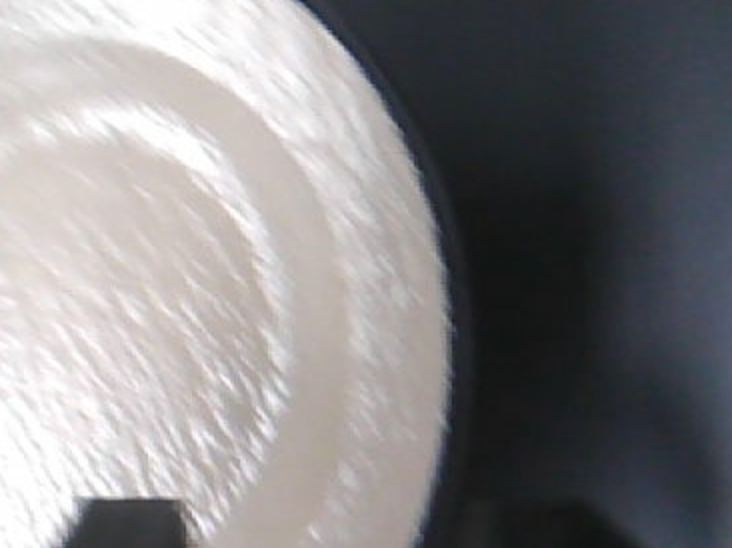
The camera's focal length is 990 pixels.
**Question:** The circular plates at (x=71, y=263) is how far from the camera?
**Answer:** ~10.0 in

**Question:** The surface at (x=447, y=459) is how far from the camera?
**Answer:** ~8.6 in

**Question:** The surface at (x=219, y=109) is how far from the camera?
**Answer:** ~9.2 in

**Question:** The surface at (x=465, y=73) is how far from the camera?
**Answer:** ~10.1 in

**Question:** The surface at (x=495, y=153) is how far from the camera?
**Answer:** ~9.9 in

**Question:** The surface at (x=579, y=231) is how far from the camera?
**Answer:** ~9.7 in

